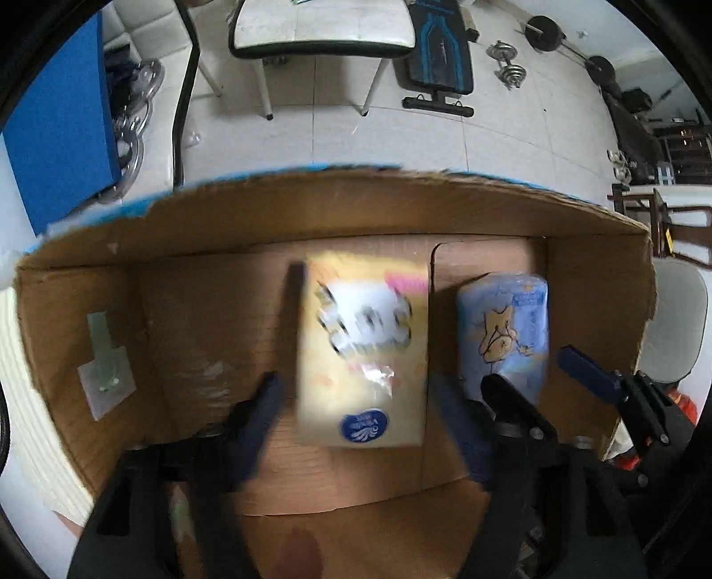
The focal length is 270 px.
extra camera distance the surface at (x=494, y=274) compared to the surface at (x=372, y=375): 2.9 centimetres
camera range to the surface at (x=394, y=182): 6.3 centimetres
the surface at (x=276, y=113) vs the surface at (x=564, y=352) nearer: the surface at (x=564, y=352)
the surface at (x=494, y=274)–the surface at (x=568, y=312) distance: 8.7 centimetres
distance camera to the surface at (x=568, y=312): 17.8 centimetres
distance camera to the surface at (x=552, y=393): 19.5 centimetres
